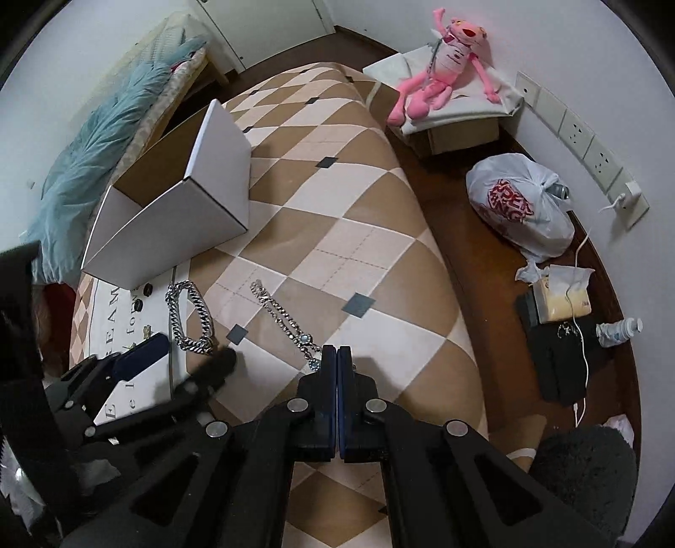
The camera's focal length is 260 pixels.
Operator: Give me the range from the camera to the spot at x=481, y=305. (Unit: cm) Roughly is fine.
Robot: 52cm
Operator: what is distance of the spot at x=259, y=154 to the camera
(Unit: cm) Roughly is fine.
Robot: 23cm
Operator: If you measured from the camera, would the white plastic bag located at x=519, y=206 or the spot at x=244, y=415 be closer?
Robot: the spot at x=244, y=415
